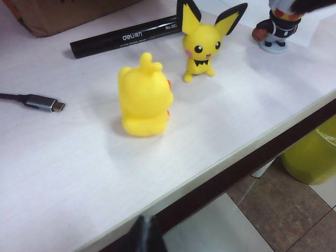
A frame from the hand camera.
<question>Can you tell how far the doll located at (x=277, y=29) is from the camera? Use centimeters.</question>
<answer>I'd say 23.9 cm.</answer>
<question>Estimate the camera's range to pixel (x=135, y=12). Use centimeters.</question>
<answer>I'd estimate 30.3 cm.</answer>
<question>Length of the straight line joining pixel (x=135, y=12) and the doll located at (x=277, y=29)? Use centimeters.</question>
<answer>It's about 16.7 cm.</answer>
<question>I'd like the distance from the camera to pixel (x=180, y=161). Use centimeters.</question>
<answer>I'd estimate 17.9 cm.</answer>
<question>Pixel (x=48, y=151) vs pixel (x=66, y=32): is the first one nearer the camera? True or false?</question>
<answer>true</answer>
<question>Let me know the depth of pixel (x=91, y=81). Use centimeters.</question>
<answer>Approximately 22.7 cm.</answer>
